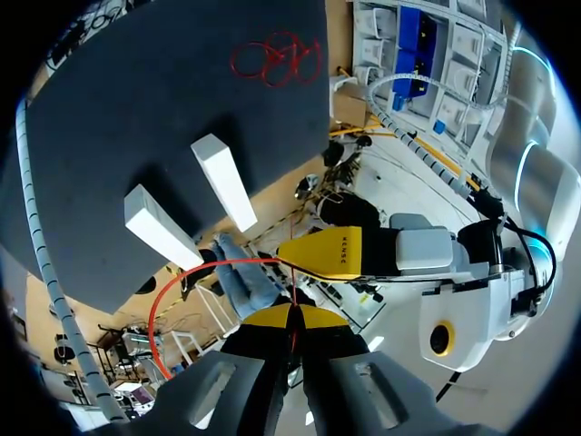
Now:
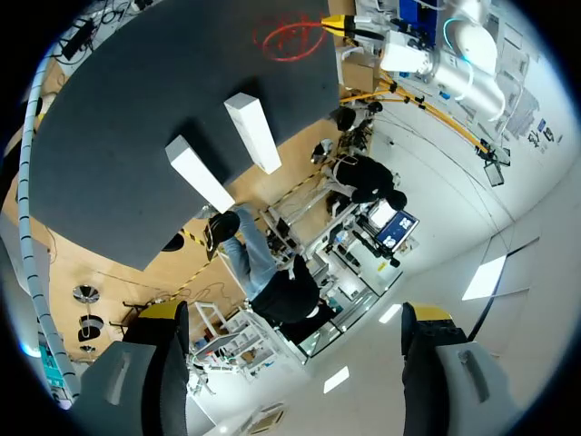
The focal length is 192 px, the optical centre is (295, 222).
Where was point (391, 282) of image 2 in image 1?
[374, 314]
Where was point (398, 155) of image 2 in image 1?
[384, 191]
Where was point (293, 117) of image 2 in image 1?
[274, 162]
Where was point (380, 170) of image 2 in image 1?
[366, 209]
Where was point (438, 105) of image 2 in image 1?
[431, 141]
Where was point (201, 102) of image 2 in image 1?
[163, 145]
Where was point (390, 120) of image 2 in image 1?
[379, 154]
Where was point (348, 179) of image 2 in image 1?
[331, 218]
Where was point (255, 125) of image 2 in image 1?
[224, 179]
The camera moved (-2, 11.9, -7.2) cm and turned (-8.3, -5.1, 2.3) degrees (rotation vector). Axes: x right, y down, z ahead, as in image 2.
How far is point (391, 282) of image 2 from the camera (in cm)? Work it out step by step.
Match in image 1: (374, 314)
Lens distortion: too large to triangulate
Depth by eye ≈ 557.2 cm
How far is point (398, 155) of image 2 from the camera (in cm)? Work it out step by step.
Match in image 1: (384, 191)
Lens distortion: too large to triangulate
Depth by eye ≈ 263.4 cm
